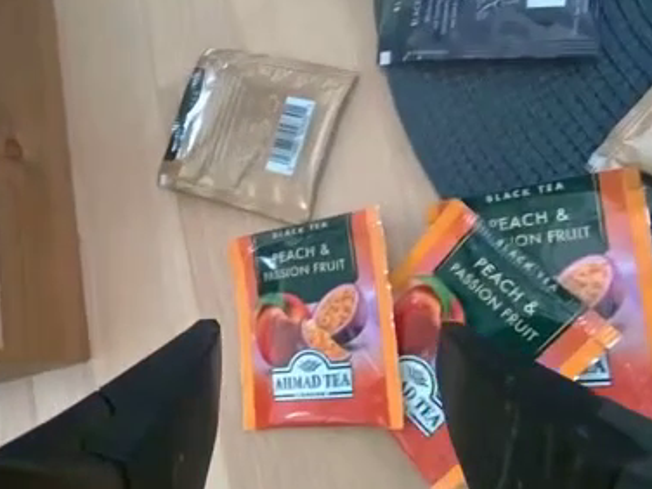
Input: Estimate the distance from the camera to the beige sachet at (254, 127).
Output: approx. 9.1 inches
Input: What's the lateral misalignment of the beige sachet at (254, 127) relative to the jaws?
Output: left: 0.9 inches
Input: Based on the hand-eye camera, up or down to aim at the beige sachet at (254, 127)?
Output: up
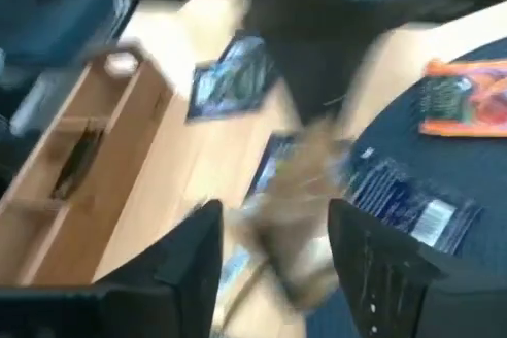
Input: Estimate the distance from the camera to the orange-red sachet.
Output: approx. 8.5 inches
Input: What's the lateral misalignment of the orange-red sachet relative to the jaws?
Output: right: 5.9 inches
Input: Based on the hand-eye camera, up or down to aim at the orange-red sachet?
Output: up
